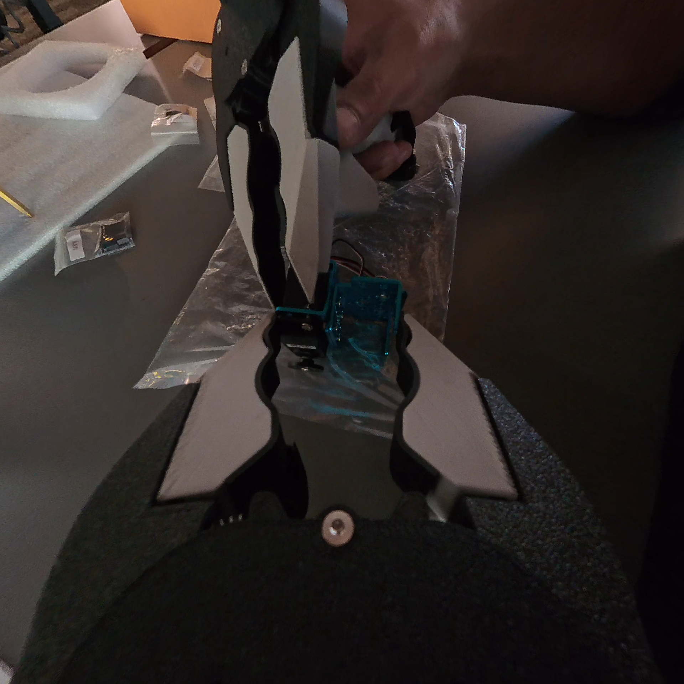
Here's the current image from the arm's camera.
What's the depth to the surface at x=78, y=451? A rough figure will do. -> 17 centimeters
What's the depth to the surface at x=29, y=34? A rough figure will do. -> 122 centimeters
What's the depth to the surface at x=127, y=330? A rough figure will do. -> 20 centimeters
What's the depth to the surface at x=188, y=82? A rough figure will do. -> 32 centimeters
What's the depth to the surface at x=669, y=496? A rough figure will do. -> 14 centimeters
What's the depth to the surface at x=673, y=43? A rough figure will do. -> 19 centimeters
